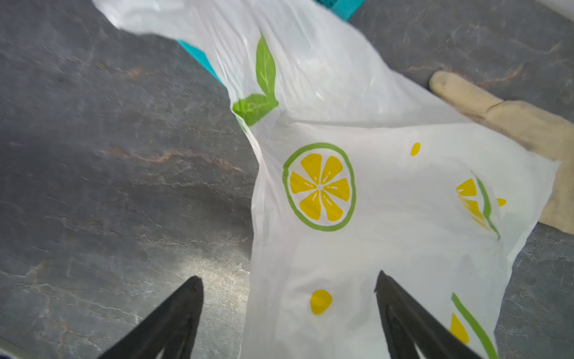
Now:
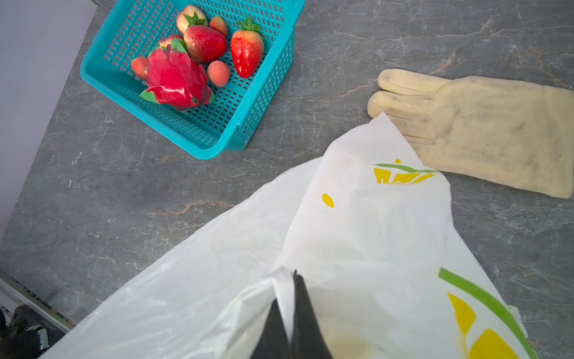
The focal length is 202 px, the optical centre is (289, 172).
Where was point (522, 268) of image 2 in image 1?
[520, 289]
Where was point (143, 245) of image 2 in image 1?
[82, 195]
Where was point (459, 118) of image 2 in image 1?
[513, 137]
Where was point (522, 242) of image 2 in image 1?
[527, 267]
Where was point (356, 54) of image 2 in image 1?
[429, 25]
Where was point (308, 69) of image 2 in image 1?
[369, 20]
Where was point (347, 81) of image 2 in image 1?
[412, 54]
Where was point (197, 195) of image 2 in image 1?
[185, 142]
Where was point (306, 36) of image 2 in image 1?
out of view
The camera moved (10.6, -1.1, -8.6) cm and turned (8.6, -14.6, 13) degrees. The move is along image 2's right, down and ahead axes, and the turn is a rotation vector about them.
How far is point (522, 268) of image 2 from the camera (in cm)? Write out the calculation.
In image 1: (520, 289)
Lens distortion: small, but non-square pixels can throw off triangulation
Depth: about 24.4 cm
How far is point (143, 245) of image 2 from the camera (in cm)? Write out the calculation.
In image 1: (82, 195)
Lens distortion: small
Corrected for the turn = (82, 195) rotated by (-8.6, 14.6, -13) degrees = (173, 254)
Parallax in x = 173 - 143 = 30 px
Pixels from centre = 173 - 289 = -116 px
Depth = (focal length * move right - pixels from centre * move ahead) / parallax = (202 * 10.6 - (-116) * (-8.6)) / 30 = (2141.2 - 997.6) / 30 = 1143.6 / 30 = 38.1 cm
